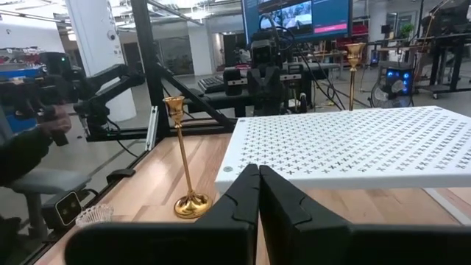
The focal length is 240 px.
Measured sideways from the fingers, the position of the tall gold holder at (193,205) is 8.2 centimeters left.
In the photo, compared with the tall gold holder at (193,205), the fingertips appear higher.
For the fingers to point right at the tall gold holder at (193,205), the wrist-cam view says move down.
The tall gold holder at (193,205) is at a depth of 40.3 centimeters.
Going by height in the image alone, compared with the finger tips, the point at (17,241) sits lower.
